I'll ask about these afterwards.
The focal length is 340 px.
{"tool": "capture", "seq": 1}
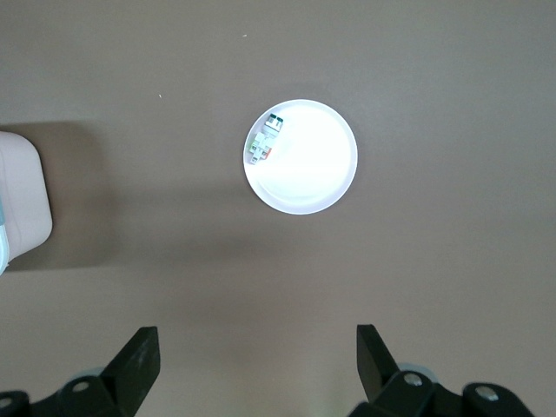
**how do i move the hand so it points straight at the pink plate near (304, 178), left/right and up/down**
For a straight-on approach to the pink plate near (304, 178), shift the end effector 56 mm right and 65 mm up.

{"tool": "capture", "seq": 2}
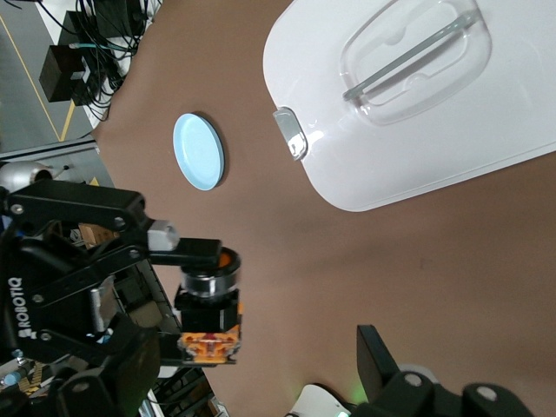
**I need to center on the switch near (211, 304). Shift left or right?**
From the hand's current position, the switch near (211, 304) is to the left.

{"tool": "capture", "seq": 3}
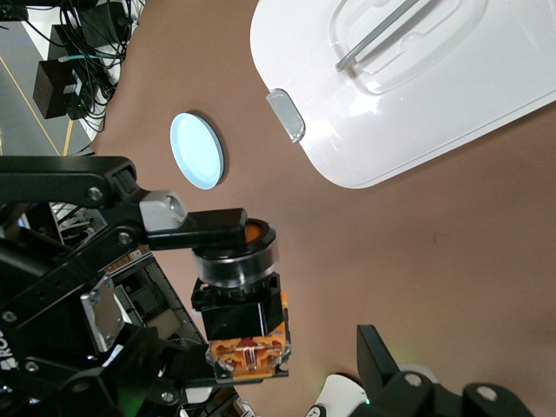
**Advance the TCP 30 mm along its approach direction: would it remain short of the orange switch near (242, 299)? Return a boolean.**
True

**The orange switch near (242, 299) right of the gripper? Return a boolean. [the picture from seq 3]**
False

